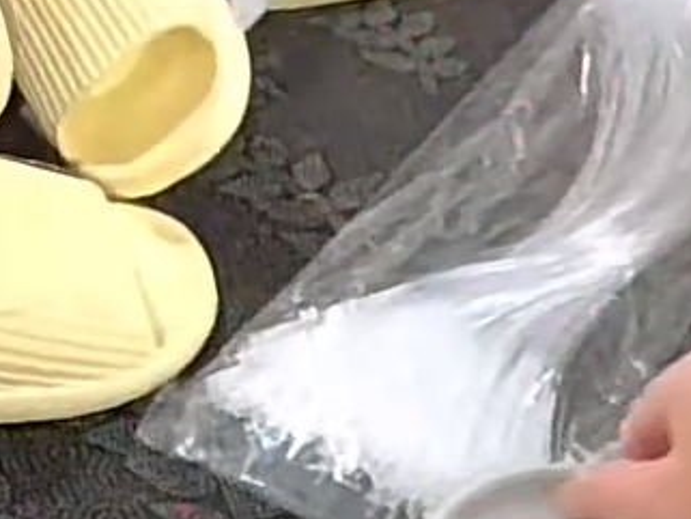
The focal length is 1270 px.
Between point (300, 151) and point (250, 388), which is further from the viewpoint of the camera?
point (300, 151)

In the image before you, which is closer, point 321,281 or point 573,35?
point 321,281

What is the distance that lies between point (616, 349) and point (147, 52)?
0.240 m

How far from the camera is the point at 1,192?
47.5 centimetres

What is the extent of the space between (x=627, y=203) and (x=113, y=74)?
249mm

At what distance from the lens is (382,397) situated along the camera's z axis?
489 mm

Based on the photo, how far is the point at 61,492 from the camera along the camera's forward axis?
459mm

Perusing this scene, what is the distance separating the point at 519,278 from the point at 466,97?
0.151 meters

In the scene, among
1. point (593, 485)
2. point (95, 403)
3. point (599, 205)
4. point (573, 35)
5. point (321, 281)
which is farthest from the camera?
point (573, 35)

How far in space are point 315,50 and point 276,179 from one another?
0.395 feet

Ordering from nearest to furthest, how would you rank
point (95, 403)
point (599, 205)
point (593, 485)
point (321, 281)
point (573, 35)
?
1. point (593, 485)
2. point (95, 403)
3. point (321, 281)
4. point (599, 205)
5. point (573, 35)

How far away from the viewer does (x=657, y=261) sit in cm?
58.7

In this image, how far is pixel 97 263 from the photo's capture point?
19.46 inches

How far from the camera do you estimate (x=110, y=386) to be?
473 millimetres

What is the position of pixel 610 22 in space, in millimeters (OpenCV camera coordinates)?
(144, -130, 710)

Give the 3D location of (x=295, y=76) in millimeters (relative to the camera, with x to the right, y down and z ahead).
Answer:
(-27, -100, 690)

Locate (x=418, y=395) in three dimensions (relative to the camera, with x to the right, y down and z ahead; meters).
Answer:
(0.028, 0.052, 0.493)

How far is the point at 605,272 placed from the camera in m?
0.570

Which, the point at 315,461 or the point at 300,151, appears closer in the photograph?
the point at 315,461

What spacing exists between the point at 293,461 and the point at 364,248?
0.128m

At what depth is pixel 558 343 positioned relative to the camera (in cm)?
53.2

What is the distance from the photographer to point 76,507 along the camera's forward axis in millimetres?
454

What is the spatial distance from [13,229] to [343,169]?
8.11 inches
